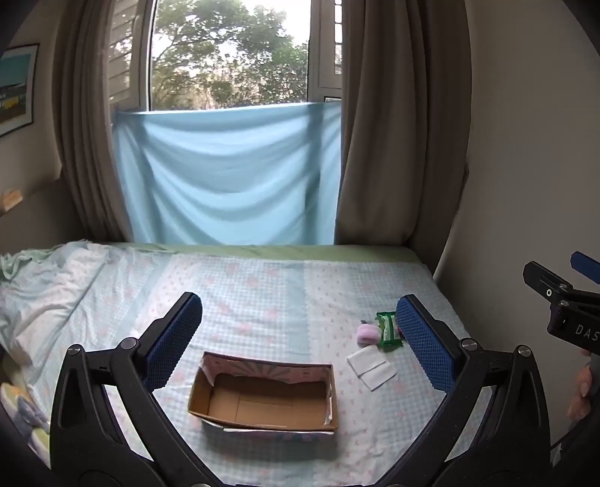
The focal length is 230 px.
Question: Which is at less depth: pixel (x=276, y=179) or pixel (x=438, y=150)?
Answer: pixel (x=438, y=150)

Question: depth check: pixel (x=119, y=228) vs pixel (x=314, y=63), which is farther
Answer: pixel (x=119, y=228)

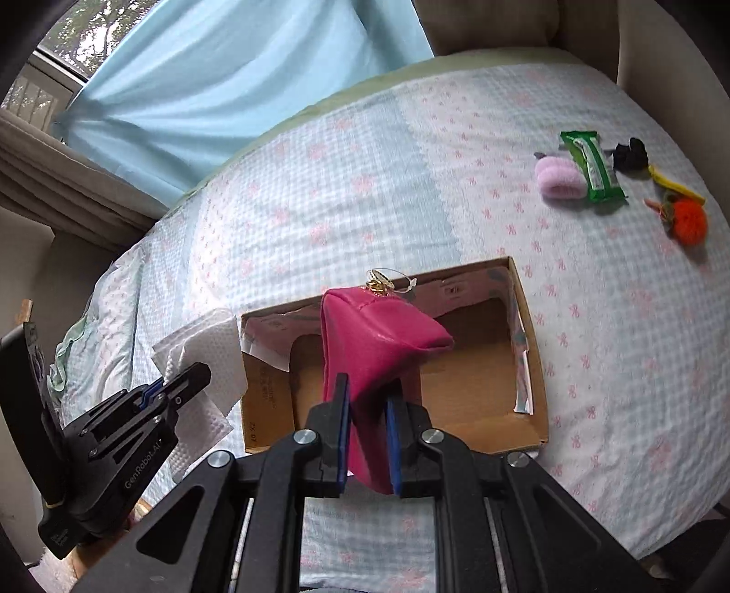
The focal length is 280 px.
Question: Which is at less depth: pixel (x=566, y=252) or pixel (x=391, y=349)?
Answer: pixel (x=391, y=349)

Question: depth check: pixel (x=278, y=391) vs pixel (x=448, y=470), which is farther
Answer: pixel (x=278, y=391)

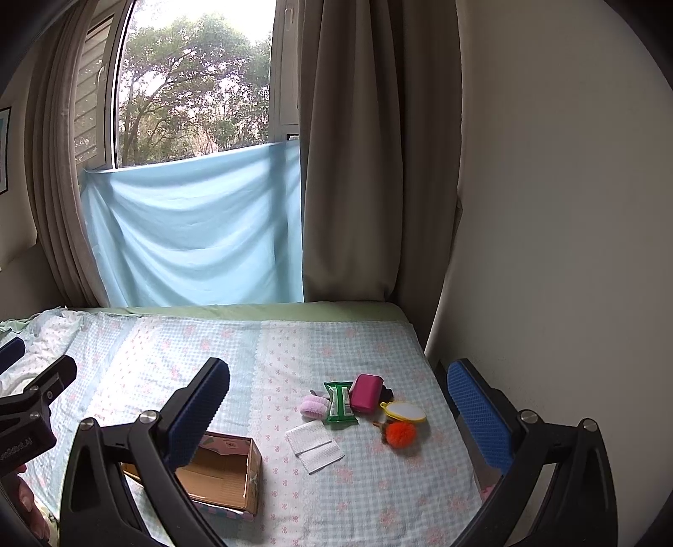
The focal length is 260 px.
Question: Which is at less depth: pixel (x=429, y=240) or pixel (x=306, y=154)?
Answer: pixel (x=306, y=154)

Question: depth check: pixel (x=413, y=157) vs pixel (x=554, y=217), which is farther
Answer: pixel (x=413, y=157)

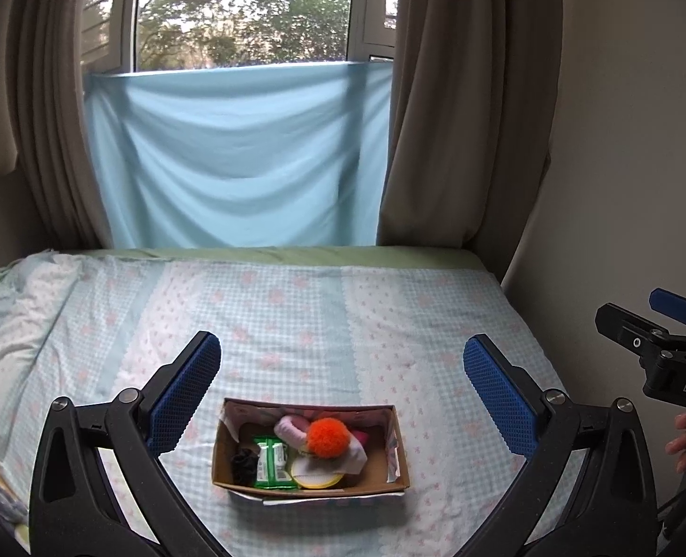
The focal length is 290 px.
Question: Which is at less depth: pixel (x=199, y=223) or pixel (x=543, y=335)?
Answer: pixel (x=543, y=335)

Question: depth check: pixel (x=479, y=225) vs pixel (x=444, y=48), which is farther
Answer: pixel (x=479, y=225)

